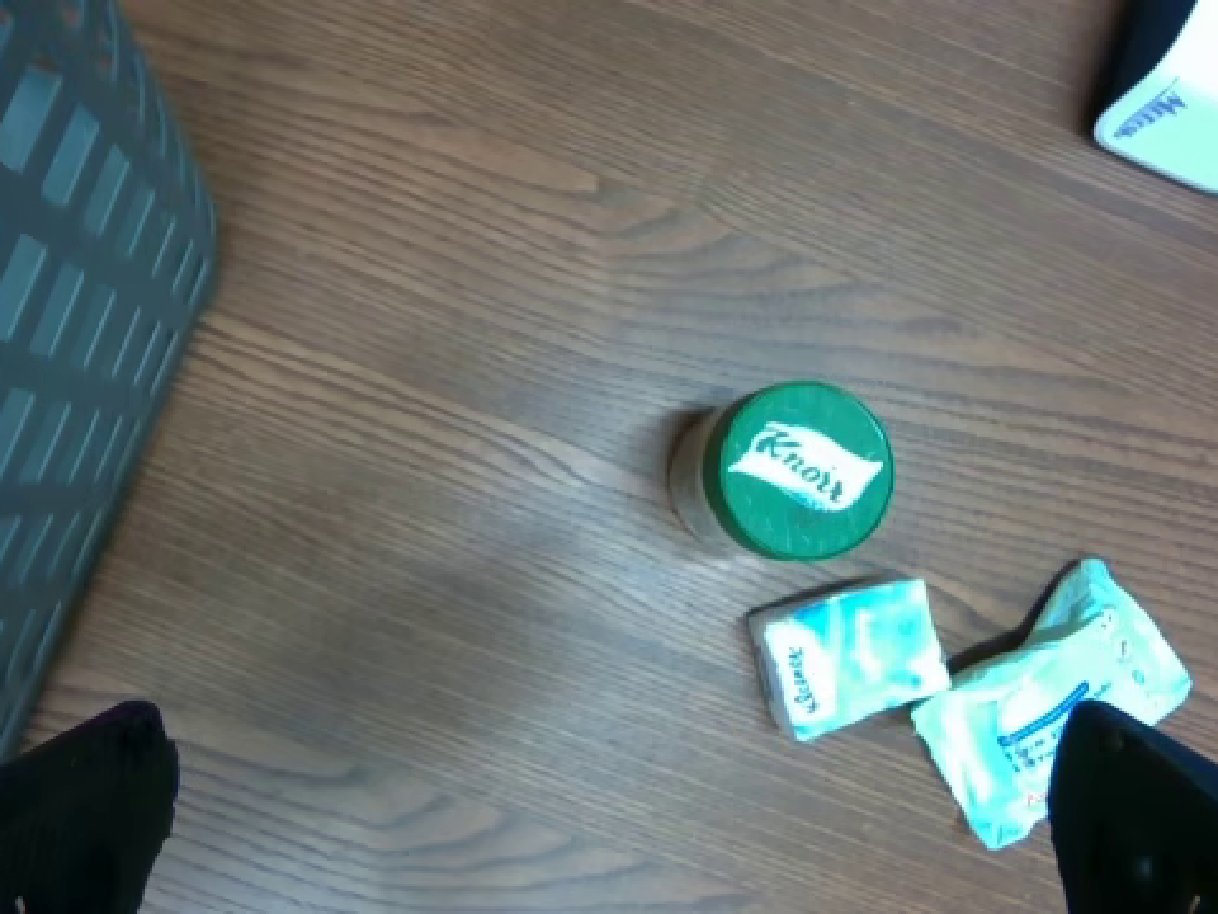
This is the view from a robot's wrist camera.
the teal packet located at <851, 651> actual length ... 77 millimeters.
the teal packet located at <851, 651> measured width ... 53 millimeters.
far object the green-lidded jar located at <782, 460> vs the teal packet located at <851, 651> ... The teal packet.
d(the green-lidded jar located at <782, 460>, the teal packet located at <851, 651>) ... 108 millimeters.
